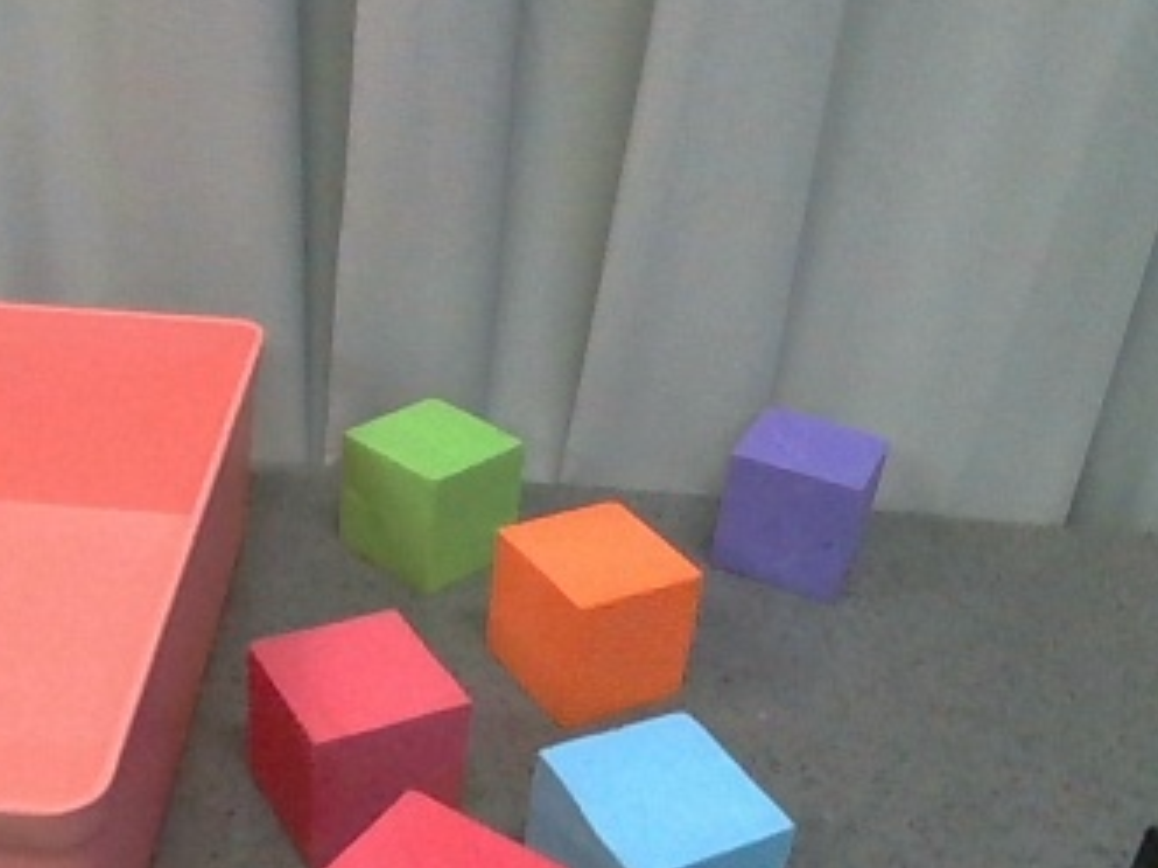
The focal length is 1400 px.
width across the purple cube (millimetres) = 65
the purple cube distance to camera (millimetres) = 633
